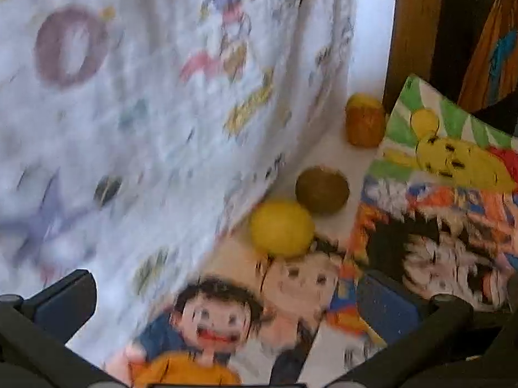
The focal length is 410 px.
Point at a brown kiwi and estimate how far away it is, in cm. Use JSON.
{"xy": [322, 190], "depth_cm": 43.8}
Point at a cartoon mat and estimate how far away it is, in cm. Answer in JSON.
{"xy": [471, 222], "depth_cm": 42.9}
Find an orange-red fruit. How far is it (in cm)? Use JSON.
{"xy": [364, 125], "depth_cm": 57.3}
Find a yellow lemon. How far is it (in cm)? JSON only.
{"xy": [281, 235], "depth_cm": 37.5}
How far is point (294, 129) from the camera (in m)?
0.426
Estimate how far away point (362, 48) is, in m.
0.639
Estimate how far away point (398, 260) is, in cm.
38.9
